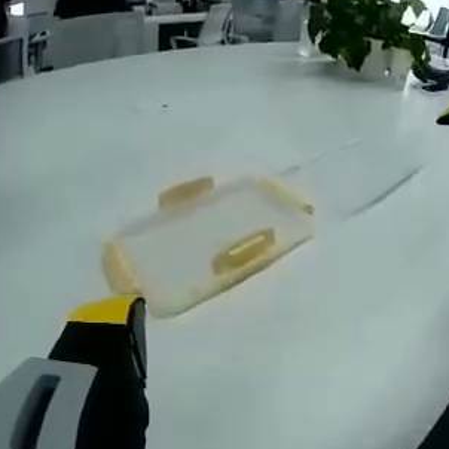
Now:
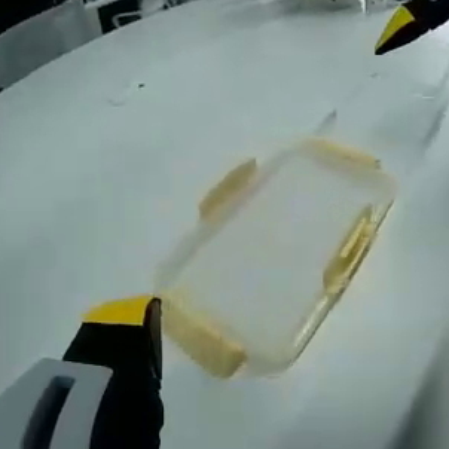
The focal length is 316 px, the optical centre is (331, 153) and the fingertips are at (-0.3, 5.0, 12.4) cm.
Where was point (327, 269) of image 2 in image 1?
[216, 260]
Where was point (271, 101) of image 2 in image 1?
[257, 144]
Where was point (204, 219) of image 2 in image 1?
[160, 209]
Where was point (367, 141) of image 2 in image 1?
[315, 193]
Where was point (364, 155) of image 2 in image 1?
[301, 201]
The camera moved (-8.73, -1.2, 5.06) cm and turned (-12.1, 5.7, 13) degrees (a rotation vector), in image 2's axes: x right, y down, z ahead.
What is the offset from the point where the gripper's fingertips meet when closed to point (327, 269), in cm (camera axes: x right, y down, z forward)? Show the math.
In image 1: (216, 260)
Lens distortion: too large to triangulate
Depth by eye ~ 16.3 cm
Right of the camera ~ -0.2 cm
Down from the camera ~ 6.3 cm
Offset = (right, down, depth) - fingertips = (-0.2, 6.3, 16.3) - (-0.3, 5.0, 12.4) = (0.1, 1.3, 3.9) cm
If I closed now, would that point be between the fingertips? no
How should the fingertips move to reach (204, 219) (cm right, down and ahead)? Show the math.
In image 1: (160, 209)
Lens distortion: too large to triangulate
Depth by eye ~ 19.9 cm
Right of the camera ~ -8.6 cm
Down from the camera ~ 4.5 cm
Offset = (right, down, depth) - fingertips = (-8.6, 4.5, 19.9) - (-0.3, 5.0, 12.4) = (-8.3, -0.5, 7.5) cm
If I closed now, would that point be between the fingertips? no
